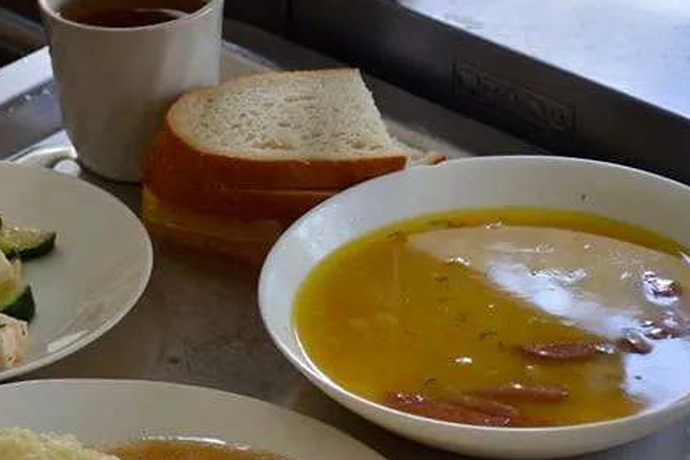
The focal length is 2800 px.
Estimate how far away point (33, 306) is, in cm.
117.6
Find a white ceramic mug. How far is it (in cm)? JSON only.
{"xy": [128, 59], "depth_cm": 123.7}
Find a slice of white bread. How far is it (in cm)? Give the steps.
Location: (284, 131)
Edge pixels: (164, 125), (417, 153)
Size in the image = √((417 − 164)² + (153 − 125)²) = 255 px
Actual size ≈ 11.1 cm
Depth = focal length × actual size / size in the image = 2800 × 11.1 / 255 = 121.9 cm
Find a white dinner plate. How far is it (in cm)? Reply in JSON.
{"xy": [190, 412], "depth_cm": 108.4}
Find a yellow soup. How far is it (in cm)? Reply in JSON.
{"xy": [516, 317], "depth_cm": 110.9}
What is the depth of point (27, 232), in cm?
121.8
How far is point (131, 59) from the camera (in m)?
1.237
